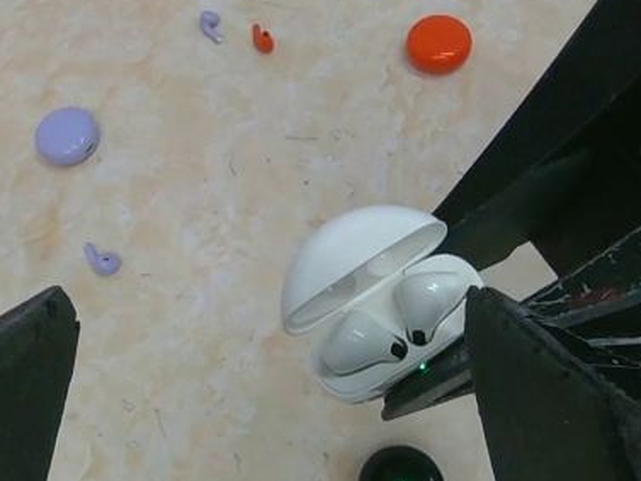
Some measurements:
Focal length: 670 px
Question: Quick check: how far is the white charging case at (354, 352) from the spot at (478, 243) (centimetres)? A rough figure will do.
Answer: 5 cm

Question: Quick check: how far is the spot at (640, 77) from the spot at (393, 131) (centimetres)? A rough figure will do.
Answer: 35 cm

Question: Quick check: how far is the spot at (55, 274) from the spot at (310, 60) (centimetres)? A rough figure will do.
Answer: 26 cm

